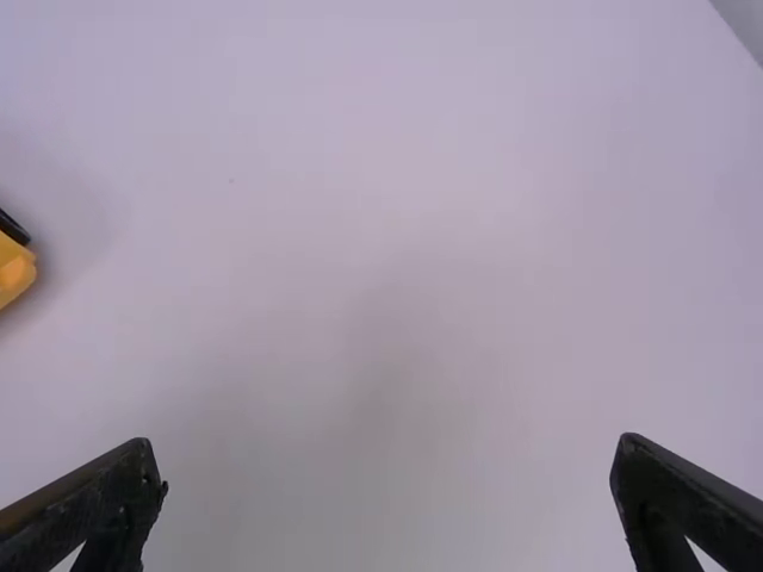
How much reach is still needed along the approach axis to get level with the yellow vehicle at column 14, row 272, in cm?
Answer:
5.6
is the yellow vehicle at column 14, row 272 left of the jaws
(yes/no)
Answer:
Yes.
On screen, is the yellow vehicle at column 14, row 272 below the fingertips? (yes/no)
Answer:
No.
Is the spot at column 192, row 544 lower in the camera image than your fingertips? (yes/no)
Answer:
Yes.
